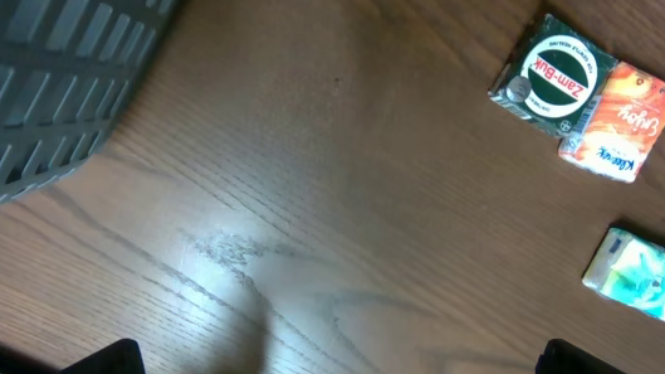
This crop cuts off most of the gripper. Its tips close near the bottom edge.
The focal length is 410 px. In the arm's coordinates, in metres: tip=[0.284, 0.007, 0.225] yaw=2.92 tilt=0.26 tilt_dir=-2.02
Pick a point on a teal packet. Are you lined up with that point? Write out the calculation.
Teal packet: pixel (640, 275)
Spot straight below the gripper: (318, 202)
Gap right in the picture ≈ 0.252 m
Gap up in the picture ≈ -0.051 m
Picture right, in the arm's axes = (cos(yaw), sin(yaw)) = (cos(2.92), sin(2.92)) = (-0.976, 0.220)
Picture up, in the arm's axes = (-sin(yaw), cos(yaw)) = (-0.220, -0.976)
Move = gap right × picture right + gap up × picture up = 0.252 × (-0.976, 0.220) + (-0.051) × (-0.220, -0.976) = (-0.235, 0.105) m
New position = tip + move = (0.284, 0.007) + (-0.235, 0.105) = (0.049, 0.112) m
Length of the move = √((-0.235)² + 0.105²) = 0.257 m
Lined up (within 0.02 m)? 0.257 ≥ 0.02, so no
